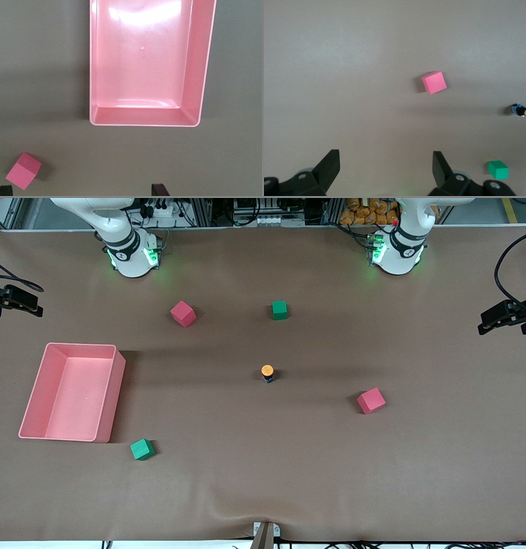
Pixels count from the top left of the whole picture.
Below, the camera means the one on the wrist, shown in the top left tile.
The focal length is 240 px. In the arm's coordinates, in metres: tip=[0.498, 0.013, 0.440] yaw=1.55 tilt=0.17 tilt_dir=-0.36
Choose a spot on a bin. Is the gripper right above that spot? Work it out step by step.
Bin: at (206, 47)
Going straight down, the gripper lands at: (101, 78)
Gap right in the picture ≈ 0.217 m
Gap up in the picture ≈ 0.079 m
Picture right, in the arm's axes = (cos(yaw), sin(yaw)) = (cos(1.55), sin(1.55)) = (0.021, 1.000)
Picture up, in the arm's axes = (-sin(yaw), cos(yaw)) = (-1.000, 0.021)
Move = gap right · picture right + gap up · picture up = 0.217 · (0.021, 1.000) + 0.079 · (-1.000, 0.021) = (-0.074, 0.219) m
New position = tip + move = (0.498, 0.013) + (-0.074, 0.219) = (0.424, 0.232) m
Length of the move = √((-0.074)² + 0.219²) = 0.231 m
Lined up (within 0.02 m)? 0.231 ≥ 0.02, so no
